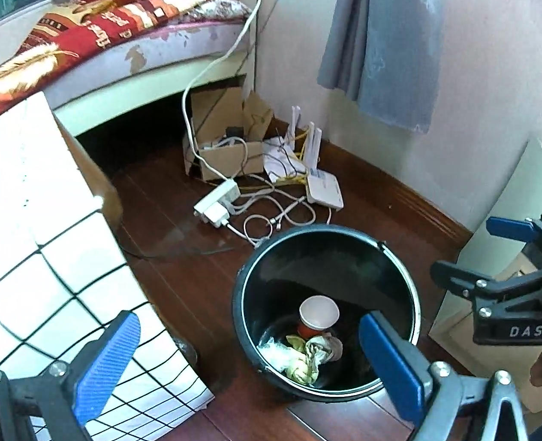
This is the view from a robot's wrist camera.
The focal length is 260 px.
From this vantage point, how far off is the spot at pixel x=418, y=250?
68.7 cm
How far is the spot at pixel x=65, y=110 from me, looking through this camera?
46.1 cm
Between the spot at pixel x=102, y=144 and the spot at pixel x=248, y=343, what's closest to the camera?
the spot at pixel x=248, y=343
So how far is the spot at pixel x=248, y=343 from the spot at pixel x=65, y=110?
66.7 cm
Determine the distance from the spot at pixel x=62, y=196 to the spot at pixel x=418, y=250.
80.4 cm
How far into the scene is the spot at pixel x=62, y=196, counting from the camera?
10.7 cm
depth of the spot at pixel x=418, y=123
48.2 cm
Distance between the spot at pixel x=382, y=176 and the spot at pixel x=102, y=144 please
114.2 cm
